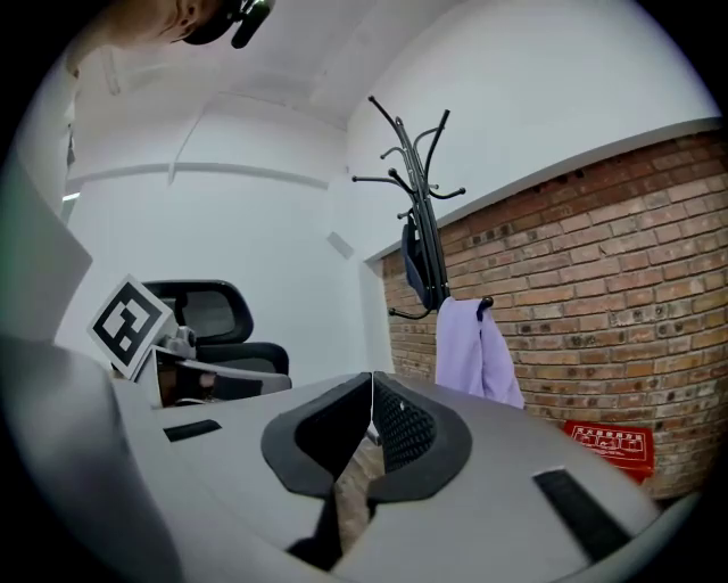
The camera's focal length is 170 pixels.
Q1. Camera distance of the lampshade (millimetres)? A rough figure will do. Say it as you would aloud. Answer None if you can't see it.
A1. None

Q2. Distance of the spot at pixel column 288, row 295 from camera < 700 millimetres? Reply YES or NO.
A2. NO.

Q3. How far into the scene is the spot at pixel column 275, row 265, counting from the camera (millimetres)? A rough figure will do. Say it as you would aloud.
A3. One thousand thirty-two millimetres.

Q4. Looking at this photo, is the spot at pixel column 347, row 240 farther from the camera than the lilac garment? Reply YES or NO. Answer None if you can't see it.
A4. YES.

